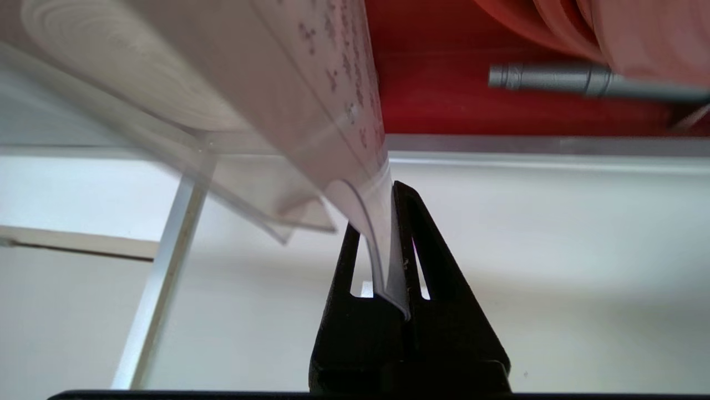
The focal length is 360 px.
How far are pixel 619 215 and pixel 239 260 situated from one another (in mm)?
463

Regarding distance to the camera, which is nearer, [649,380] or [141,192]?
[649,380]

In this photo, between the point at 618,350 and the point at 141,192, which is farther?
the point at 141,192

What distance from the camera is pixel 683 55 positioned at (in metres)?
0.187

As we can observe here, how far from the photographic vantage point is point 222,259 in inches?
19.17

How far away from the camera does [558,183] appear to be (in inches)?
16.51

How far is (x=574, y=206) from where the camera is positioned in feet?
1.356

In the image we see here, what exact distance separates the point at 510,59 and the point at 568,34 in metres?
0.304

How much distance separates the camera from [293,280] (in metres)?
0.456

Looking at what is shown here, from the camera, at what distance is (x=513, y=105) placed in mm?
482

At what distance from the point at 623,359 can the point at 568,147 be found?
23.4cm

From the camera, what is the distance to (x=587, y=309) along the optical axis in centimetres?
39.5

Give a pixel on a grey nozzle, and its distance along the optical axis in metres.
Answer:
[554,78], 0.409 metres

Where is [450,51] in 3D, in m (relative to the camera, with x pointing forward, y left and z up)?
(0.514, -0.137, 0.209)

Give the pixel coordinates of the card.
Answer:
(310, 89)

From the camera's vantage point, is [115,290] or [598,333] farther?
[115,290]

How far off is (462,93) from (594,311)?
31.5 cm

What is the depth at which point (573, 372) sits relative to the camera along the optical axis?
0.385 meters

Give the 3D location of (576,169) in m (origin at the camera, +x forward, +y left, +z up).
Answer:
(0.402, -0.249, 0.033)
